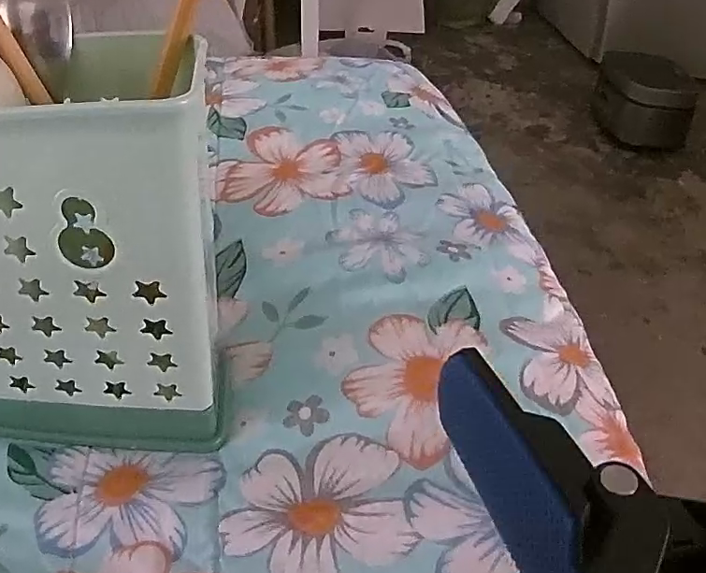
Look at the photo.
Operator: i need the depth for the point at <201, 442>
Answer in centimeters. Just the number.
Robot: 20.9
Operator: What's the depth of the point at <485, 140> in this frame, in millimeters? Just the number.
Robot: 1352
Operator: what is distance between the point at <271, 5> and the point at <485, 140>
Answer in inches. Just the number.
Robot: 28.4
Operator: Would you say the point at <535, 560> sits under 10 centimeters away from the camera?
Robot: Yes
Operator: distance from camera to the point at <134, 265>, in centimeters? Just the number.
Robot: 15.0
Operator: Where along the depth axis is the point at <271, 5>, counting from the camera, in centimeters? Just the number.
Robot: 149.1
